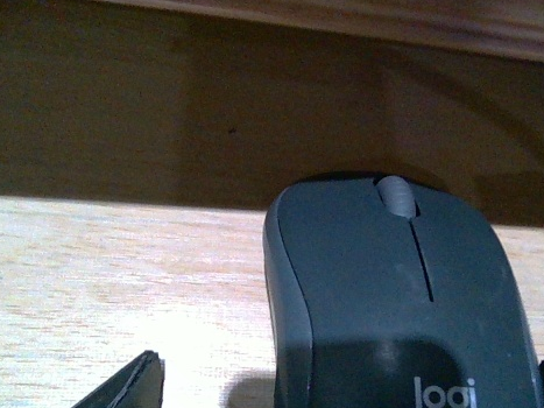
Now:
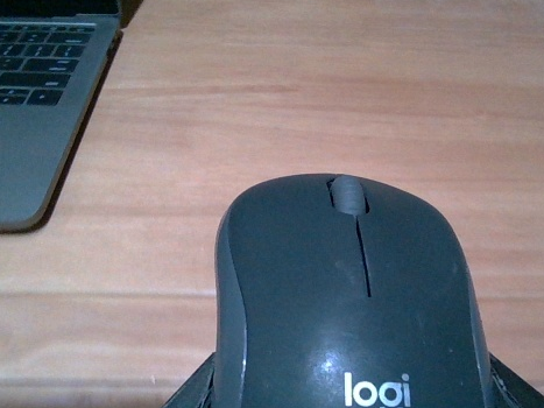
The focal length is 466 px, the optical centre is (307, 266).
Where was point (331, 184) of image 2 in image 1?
on the gripper
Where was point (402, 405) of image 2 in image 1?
moved
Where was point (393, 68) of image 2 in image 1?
out of view
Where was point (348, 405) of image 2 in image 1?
moved
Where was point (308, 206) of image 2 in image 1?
moved
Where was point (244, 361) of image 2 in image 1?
moved
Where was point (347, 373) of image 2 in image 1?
moved
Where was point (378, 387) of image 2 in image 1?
moved
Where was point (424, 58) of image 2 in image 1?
out of view
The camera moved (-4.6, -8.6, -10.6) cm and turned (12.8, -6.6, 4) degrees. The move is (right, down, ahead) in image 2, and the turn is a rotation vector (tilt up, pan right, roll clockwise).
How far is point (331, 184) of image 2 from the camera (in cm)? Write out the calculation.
Same point in image 1: it moves with the camera, so can't triangulate
Estimated depth: about 10.9 cm
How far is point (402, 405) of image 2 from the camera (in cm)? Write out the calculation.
Same point in image 1: it moved, so can't triangulate
Estimated depth: about 7.6 cm
